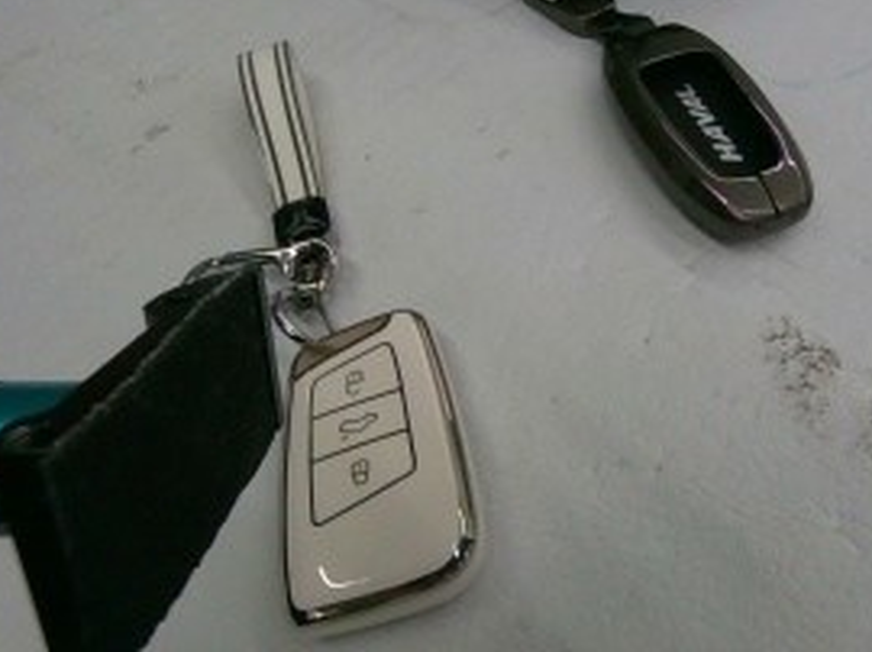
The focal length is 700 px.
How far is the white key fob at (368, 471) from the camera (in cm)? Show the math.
True size ≈ 3.7 cm
Endpoints: (284, 491), (464, 450)
Size in pixels = √((464 - 284)² + (491 - 450)²) = 185 px
Depth = focal length · true size / size in pixels = 700 · 3.7 / 185 = 14.0 cm
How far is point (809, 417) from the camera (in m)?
0.160
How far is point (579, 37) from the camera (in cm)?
25.9
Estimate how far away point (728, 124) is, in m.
0.203
